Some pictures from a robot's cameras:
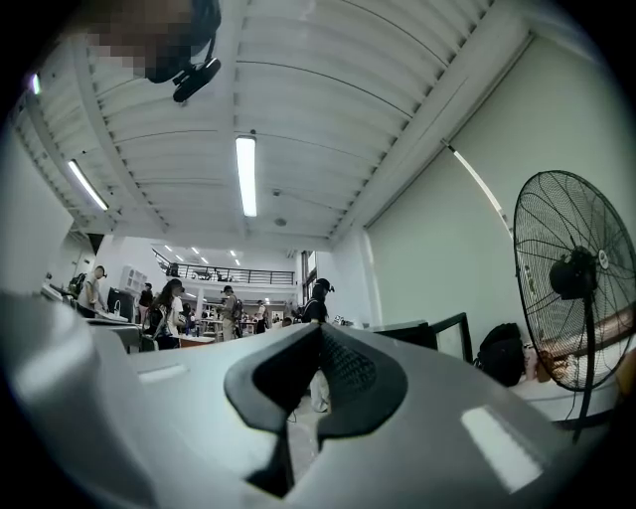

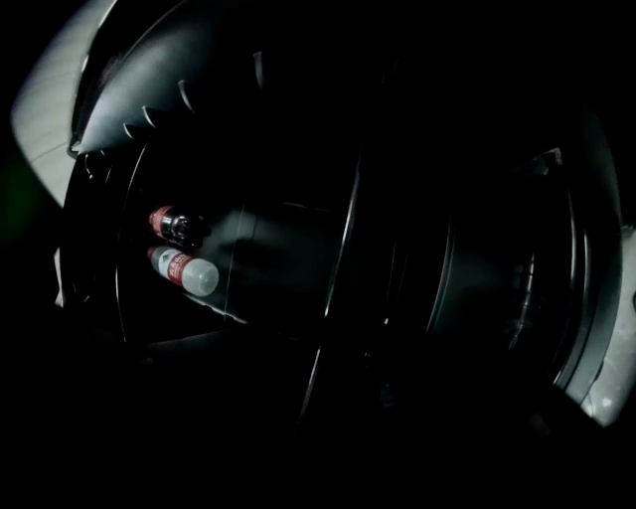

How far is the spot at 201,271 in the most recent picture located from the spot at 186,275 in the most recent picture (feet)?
0.1ft.
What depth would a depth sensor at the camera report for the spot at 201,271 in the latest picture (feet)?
0.7ft.
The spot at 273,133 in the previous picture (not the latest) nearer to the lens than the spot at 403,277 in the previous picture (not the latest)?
Yes.
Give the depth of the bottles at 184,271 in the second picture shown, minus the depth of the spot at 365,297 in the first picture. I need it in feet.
-6.3ft.
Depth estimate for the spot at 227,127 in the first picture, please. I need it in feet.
3.7ft.
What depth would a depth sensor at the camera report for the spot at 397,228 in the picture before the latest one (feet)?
6.1ft.
